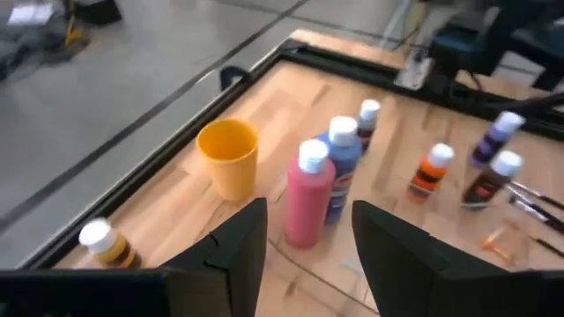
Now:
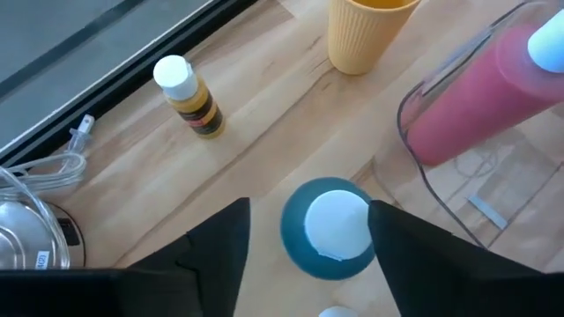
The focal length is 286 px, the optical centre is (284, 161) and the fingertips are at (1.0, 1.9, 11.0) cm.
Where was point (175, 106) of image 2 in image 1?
[99, 257]
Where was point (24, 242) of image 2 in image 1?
out of view
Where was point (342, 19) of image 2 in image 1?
[217, 171]
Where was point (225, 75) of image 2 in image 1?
[143, 225]
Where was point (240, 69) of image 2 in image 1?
[154, 218]
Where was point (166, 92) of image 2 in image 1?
[90, 249]
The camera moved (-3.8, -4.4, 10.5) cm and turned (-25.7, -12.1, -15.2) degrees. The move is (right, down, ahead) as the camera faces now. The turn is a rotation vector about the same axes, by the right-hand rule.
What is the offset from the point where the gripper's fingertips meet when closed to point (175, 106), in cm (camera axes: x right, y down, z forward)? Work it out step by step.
In image 1: (99, 257)
Lens distortion: small, but the shift is too small to rely on once the turn is undone
Estimated depth: about 22.7 cm
Right of the camera = (x - centre x) * depth / focal length = (175 - 284) * 22.7 / 286 = -8.7 cm
Down from the camera = (y - centre y) * depth / focal length = (106 - 161) * 22.7 / 286 = -4.4 cm
From the fingertips = (right, down, depth) - fingertips = (-8.7, -4.4, 22.7) - (1.0, 1.9, 11.0) = (-9.7, -6.3, 11.7) cm
Between the fingers? no
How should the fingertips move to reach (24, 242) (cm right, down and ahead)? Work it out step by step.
In image 1: out of view, so can't triangulate
Estimated depth: about 23.5 cm
Right of the camera: about -21.7 cm
Down from the camera: about 6.8 cm
From the fingertips = (right, down, depth) - fingertips = (-21.7, 6.8, 23.5) - (1.0, 1.9, 11.0) = (-22.7, 4.9, 12.5) cm
Between the fingers? no
